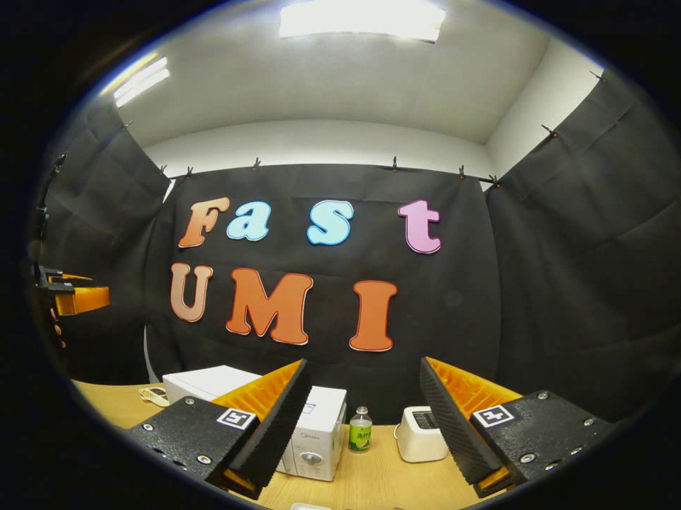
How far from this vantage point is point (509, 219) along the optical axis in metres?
0.832

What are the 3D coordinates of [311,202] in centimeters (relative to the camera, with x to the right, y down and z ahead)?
(-13.2, -26.4, 98.4)

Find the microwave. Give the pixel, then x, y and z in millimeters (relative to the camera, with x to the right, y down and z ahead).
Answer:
(322, 425), at (-49, 384, 327)

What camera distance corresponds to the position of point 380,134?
77.83 inches

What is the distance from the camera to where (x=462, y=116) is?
1.622 meters

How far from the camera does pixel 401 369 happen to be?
0.703 meters

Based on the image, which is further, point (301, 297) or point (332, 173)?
point (332, 173)

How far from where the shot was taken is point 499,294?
75.7 centimetres

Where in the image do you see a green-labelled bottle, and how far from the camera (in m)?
[360,429], 0.436 m

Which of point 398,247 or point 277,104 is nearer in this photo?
point 398,247

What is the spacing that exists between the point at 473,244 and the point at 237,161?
6.937ft

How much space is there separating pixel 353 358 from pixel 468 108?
2500mm

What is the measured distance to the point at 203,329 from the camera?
2.639 feet

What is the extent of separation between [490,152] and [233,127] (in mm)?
2828

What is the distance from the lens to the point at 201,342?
785 millimetres

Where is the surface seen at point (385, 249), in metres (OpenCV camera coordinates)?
(0.177, -0.024, 0.877)

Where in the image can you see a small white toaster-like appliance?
[419,432]

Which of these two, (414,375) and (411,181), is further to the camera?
(411,181)

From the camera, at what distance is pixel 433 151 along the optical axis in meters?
1.863

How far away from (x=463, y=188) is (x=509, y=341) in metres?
0.866
